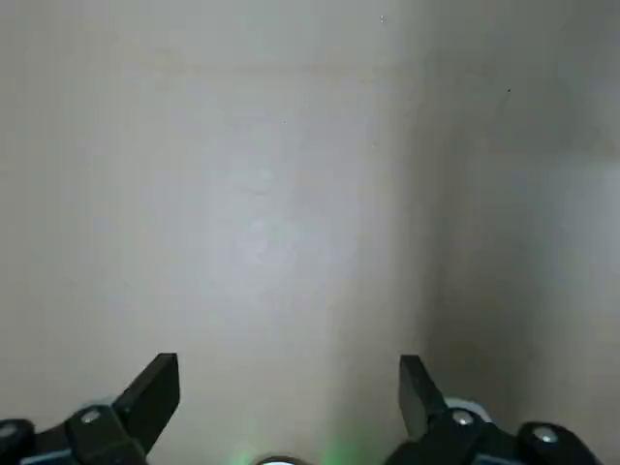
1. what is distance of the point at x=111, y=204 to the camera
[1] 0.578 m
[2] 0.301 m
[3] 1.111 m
1
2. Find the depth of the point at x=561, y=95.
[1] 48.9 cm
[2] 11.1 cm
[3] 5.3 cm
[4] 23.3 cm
1
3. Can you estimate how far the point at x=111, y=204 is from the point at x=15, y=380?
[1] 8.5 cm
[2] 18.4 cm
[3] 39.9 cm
3
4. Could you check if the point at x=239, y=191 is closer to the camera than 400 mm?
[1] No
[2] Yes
1
